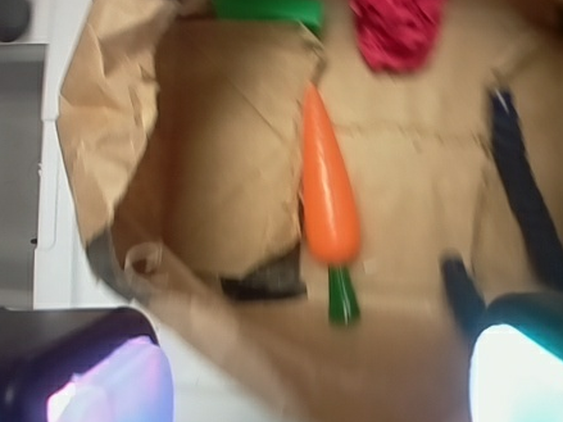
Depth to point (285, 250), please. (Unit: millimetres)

241mm.

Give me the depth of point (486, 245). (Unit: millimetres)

235mm.

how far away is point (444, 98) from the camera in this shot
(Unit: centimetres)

24.0cm.

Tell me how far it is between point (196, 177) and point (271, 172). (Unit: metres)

0.046m.

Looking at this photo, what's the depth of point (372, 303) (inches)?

9.6in.

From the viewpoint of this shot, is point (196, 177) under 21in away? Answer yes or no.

Yes.

